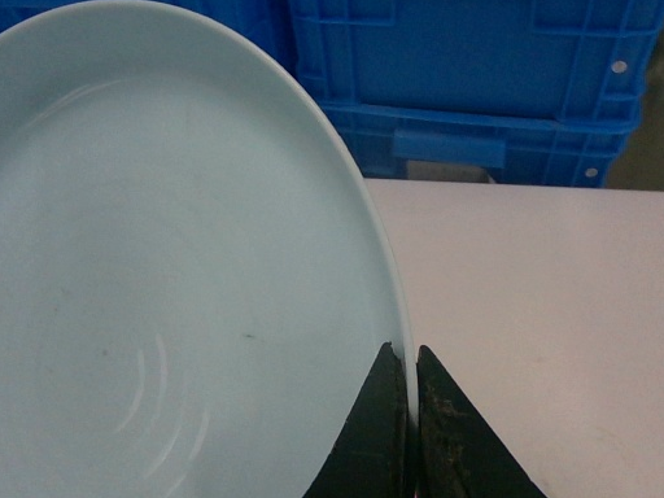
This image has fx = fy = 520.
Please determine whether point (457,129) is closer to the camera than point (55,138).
No.
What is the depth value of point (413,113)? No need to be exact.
468 mm.
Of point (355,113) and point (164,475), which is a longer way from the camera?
Point (355,113).
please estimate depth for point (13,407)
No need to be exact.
140 mm.
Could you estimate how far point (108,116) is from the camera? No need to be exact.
138 mm.
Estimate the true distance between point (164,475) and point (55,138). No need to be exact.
92 mm.
